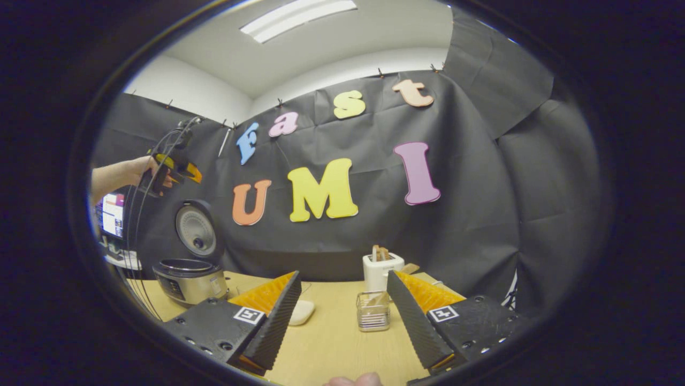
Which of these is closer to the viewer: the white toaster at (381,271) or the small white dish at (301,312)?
The small white dish.
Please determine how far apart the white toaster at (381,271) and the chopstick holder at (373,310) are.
Roughly 16.2 centimetres.
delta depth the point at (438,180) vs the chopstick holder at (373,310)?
Roughly 33.4 centimetres.
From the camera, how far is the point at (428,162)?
Roughly 68.7 centimetres.
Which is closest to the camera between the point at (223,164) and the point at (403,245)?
The point at (403,245).
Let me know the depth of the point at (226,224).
Roughly 99.8 centimetres.
